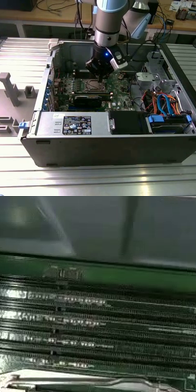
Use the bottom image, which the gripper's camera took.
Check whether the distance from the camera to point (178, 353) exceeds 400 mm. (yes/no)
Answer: No.
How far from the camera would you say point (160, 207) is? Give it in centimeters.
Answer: 9 cm.
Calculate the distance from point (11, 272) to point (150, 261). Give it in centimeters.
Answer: 7 cm.
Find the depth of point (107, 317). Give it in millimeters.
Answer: 179 mm.
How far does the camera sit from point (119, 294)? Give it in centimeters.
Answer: 18 cm.
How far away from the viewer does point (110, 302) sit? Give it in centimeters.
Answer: 18 cm.
